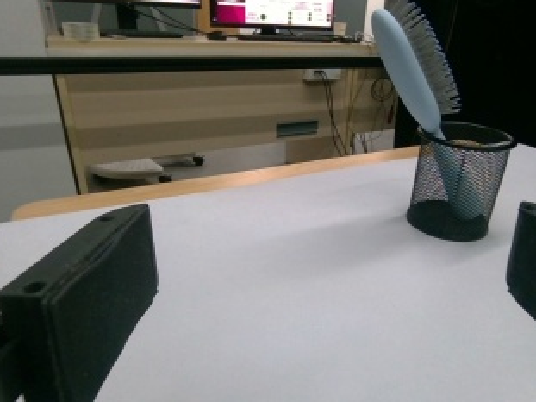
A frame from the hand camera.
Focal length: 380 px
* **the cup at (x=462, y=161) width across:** 7.5 cm
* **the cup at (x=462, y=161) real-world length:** 12.3 cm
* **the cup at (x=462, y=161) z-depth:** 33.3 cm
